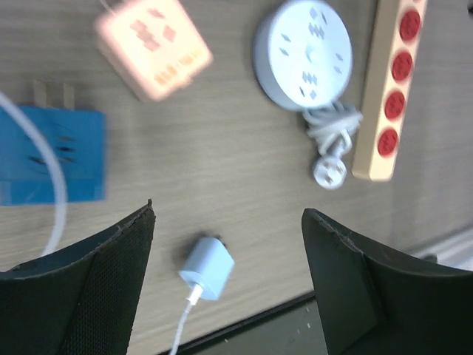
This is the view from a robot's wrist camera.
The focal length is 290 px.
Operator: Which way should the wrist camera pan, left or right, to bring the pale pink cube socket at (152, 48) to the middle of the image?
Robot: Left.
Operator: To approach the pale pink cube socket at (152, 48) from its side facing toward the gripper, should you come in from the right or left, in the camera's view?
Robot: Right.
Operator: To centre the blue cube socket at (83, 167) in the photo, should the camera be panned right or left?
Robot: Left.
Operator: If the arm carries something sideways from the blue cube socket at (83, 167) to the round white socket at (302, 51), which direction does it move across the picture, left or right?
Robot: Right.
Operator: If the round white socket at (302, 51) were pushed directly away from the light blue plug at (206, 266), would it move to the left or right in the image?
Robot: Right.
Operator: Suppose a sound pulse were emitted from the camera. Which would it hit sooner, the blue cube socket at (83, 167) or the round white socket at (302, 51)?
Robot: The blue cube socket.
